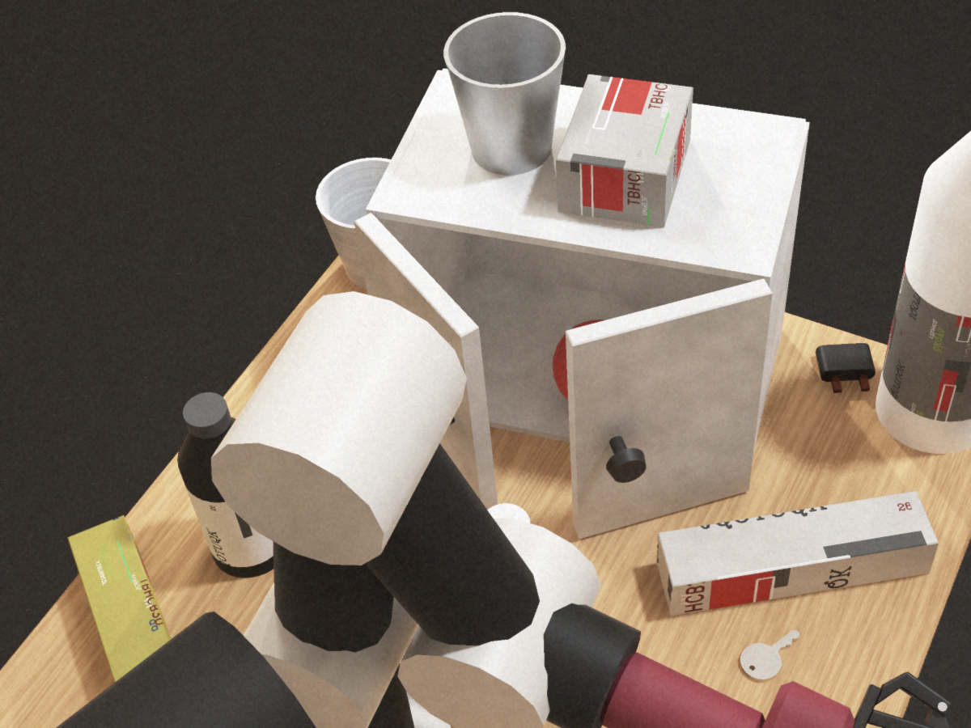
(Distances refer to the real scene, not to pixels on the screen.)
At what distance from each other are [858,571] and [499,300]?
387mm

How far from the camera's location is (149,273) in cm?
256.9

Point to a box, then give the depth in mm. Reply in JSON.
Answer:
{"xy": [795, 552], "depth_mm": 1008}

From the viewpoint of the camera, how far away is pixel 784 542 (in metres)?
1.015

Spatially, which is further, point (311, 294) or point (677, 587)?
point (311, 294)

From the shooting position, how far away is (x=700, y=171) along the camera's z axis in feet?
3.295

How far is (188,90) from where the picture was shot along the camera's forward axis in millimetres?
2907

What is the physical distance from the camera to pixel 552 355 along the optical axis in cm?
118.8

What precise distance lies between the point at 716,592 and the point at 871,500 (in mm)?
132

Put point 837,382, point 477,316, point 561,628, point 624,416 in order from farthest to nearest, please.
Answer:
point 477,316 → point 837,382 → point 624,416 → point 561,628

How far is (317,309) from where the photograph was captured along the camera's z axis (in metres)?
0.659

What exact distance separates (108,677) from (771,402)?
548 millimetres

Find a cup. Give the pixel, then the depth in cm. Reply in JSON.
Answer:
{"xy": [507, 112], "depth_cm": 96.1}

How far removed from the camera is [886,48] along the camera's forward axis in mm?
2840

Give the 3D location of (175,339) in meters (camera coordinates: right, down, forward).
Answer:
(-0.531, -0.042, 2.460)

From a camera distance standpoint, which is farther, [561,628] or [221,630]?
[561,628]

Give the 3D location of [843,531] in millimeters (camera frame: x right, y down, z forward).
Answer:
(253, 119, 1017)

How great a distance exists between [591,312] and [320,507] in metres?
0.625

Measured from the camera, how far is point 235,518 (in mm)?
1016
